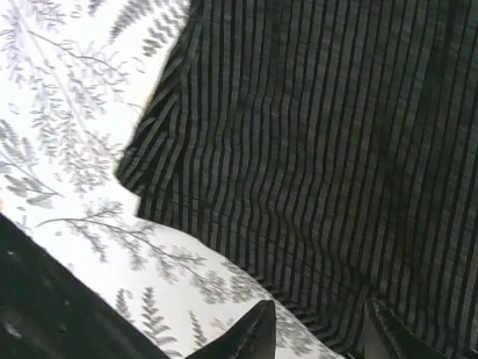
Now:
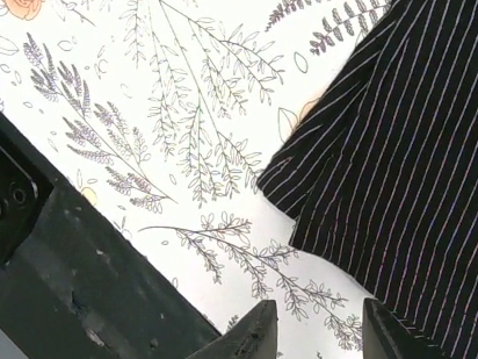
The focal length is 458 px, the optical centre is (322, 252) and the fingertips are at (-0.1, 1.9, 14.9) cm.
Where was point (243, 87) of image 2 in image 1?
[100, 92]
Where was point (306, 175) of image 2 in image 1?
[148, 160]
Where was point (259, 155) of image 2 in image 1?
[120, 145]
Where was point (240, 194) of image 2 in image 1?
[111, 181]
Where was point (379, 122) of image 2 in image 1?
[195, 108]
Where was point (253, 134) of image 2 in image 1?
[113, 128]
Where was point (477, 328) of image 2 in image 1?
[300, 264]
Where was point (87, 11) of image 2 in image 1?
out of view
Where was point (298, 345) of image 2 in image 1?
[173, 306]
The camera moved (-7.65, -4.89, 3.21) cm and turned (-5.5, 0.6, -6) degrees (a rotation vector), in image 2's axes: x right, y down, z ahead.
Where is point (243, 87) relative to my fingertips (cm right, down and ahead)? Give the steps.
In image 1: (100, 92)
Lens distortion: small
With the camera's turn undone = (100, 92) rotated by (5.5, -0.6, 6) degrees = (106, 16)
Parallax in x = 106 - 243 = -137 px
Pixels from centre = 106 - 322 = -216 px
Depth = (focal length × move right - pixels from centre × move ahead) / parallax = (458 × (-7.65) - (-216) × 3.21) / (-137) = (-3503.7 - (-693.36)) / (-137) = -2810.34 / (-137) = 20.5 cm
Right of the camera = (x - centre x) × depth / focal length = (243 - 322) × 20.5 / 458 = -3.5 cm
Down from the camera = (y - centre y) × depth / focal length = (87 - 252) × 20.5 / 458 = -7.4 cm
Offset = (right, down, depth) - fingertips = (-3.5, -7.4, 20.5) - (-0.1, 1.9, 14.9) = (-3.4, -9.3, 5.6) cm
Between the fingers? no
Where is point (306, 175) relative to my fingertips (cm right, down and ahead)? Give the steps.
In image 1: (148, 160)
Lens distortion: small
With the camera's turn undone = (148, 160) rotated by (5.5, -0.6, 6) degrees = (151, 94)
Parallax in x = 151 - 306 = -155 px
Pixels from centre = 151 - 322 = -171 px
Depth = (focal length × move right - pixels from centre × move ahead) / parallax = (458 × (-7.65) - (-171) × 3.21) / (-155) = (-3503.7 - (-548.91)) / (-155) = -2954.79 / (-155) = 19.1 cm
Right of the camera = (x - centre x) × depth / focal length = (306 - 322) × 19.1 / 458 = -0.7 cm
Down from the camera = (y - centre y) × depth / focal length = (175 - 252) × 19.1 / 458 = -3.2 cm
Offset = (right, down, depth) - fingertips = (-0.7, -3.2, 19.1) - (-0.1, 1.9, 14.9) = (-0.6, -5.1, 4.2) cm
Between the fingers? no
